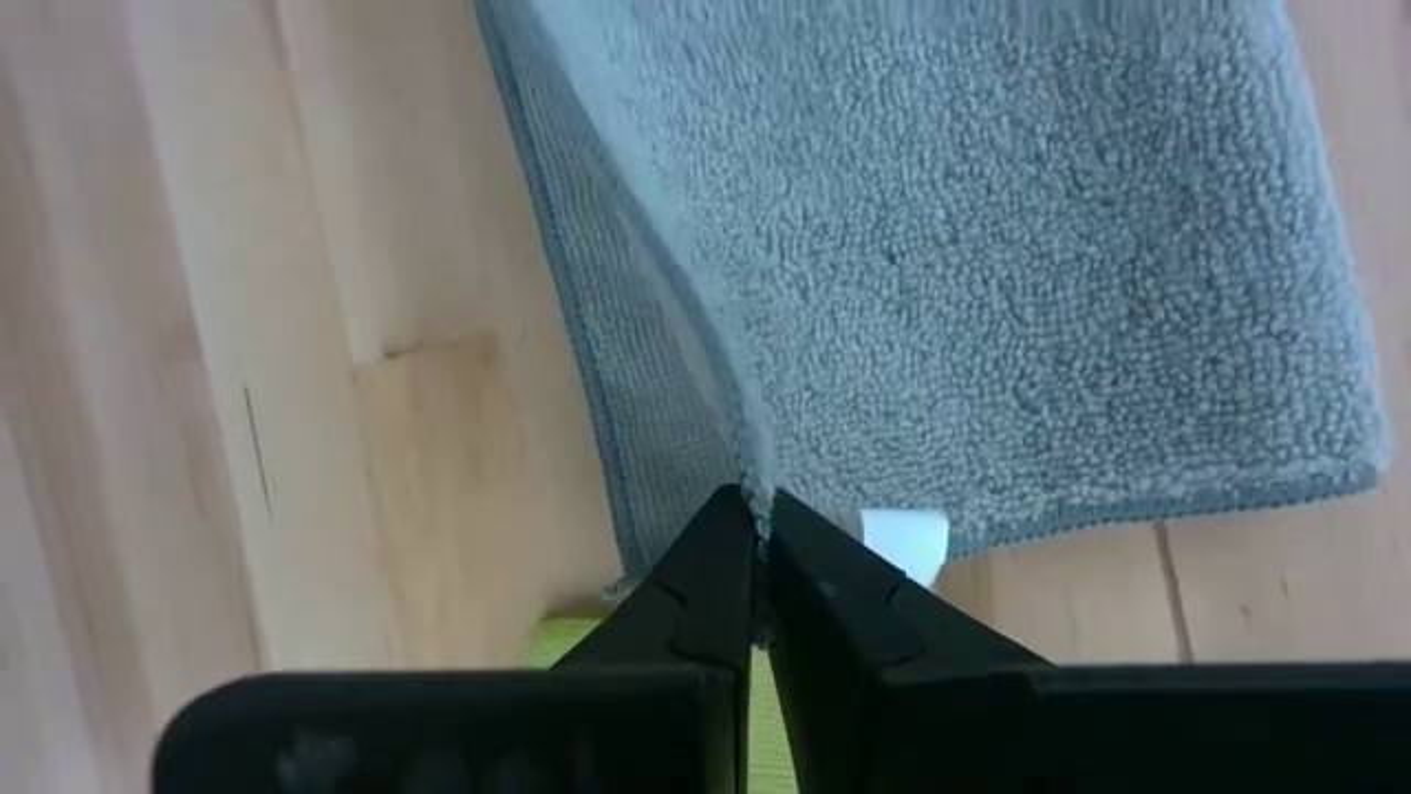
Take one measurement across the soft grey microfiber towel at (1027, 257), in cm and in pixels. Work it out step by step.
Actual size ≈ 15.0 cm
Opposite edges: (557, 286), (1343, 239)
Apparent size = √((1343 − 557)² + (286 − 239)²) = 787 px
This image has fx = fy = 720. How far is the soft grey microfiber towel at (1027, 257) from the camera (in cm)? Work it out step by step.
Distance from the camera = focal length × actual size / apparent size = 720 × 15.0 / 787 = 13.7 cm
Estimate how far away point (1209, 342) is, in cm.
13.1
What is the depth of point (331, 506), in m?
0.187
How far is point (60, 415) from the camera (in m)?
0.207
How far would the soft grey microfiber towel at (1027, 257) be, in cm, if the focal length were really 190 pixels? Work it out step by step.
Distance from the camera = focal length × actual size / apparent size = 190 × 15.0 / 787 = 3.6 cm
